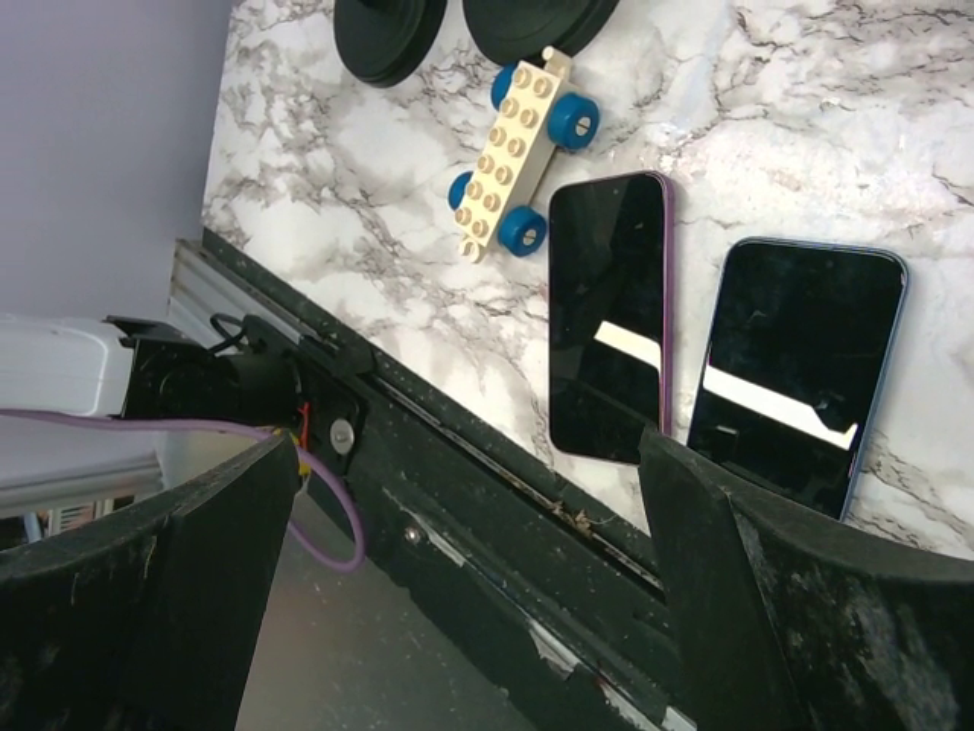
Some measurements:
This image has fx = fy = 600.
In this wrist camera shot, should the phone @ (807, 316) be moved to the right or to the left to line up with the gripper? left
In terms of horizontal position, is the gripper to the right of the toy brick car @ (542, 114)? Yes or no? no
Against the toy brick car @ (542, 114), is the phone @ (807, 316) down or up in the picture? down
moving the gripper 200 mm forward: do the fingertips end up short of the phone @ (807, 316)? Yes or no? no
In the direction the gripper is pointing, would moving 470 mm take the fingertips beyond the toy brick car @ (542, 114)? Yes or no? yes
